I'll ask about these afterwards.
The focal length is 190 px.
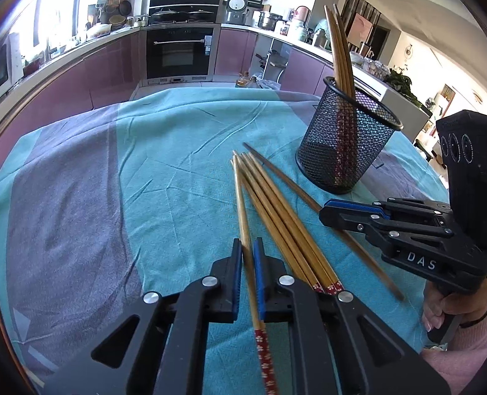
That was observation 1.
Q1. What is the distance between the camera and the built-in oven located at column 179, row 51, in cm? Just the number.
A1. 163

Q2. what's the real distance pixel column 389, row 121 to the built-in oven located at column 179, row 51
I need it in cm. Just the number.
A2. 238

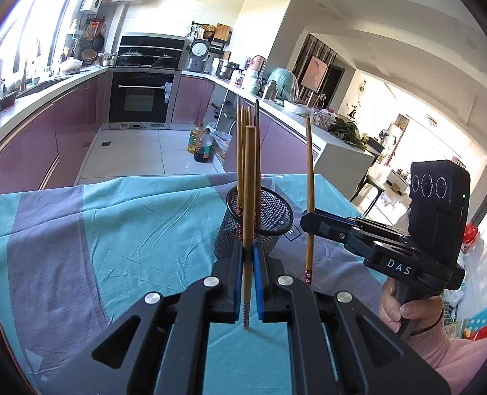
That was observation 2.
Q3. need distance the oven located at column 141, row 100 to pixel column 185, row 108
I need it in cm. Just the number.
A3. 59

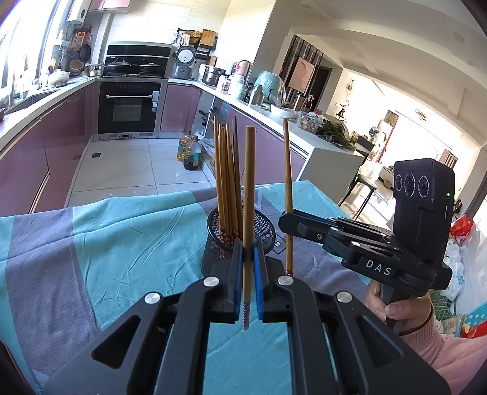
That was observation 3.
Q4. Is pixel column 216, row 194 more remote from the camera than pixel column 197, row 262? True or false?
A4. True.

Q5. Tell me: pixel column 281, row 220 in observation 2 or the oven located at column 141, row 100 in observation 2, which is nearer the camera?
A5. pixel column 281, row 220 in observation 2

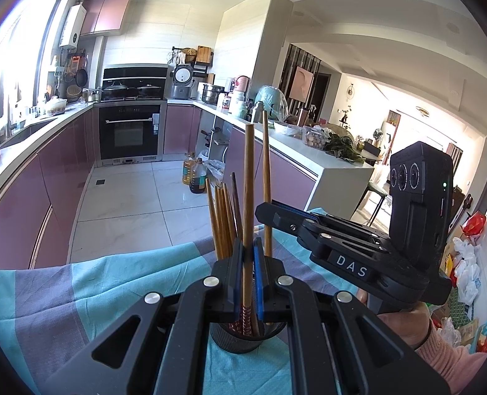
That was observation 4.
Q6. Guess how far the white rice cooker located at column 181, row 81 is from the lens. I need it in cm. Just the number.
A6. 206

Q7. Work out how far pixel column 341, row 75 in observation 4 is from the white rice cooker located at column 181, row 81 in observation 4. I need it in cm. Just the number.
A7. 360

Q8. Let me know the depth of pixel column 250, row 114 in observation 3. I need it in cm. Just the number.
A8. 113

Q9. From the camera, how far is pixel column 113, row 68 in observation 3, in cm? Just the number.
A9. 142

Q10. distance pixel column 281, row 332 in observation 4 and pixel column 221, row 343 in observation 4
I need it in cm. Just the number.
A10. 10

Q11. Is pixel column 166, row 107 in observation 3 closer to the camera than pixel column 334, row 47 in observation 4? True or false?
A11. True.

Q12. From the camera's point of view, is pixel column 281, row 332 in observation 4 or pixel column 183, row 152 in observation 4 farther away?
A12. pixel column 183, row 152 in observation 4

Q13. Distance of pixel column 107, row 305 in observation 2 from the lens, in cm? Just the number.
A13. 15

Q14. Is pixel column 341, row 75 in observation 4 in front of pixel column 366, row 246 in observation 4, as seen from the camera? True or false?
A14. False.

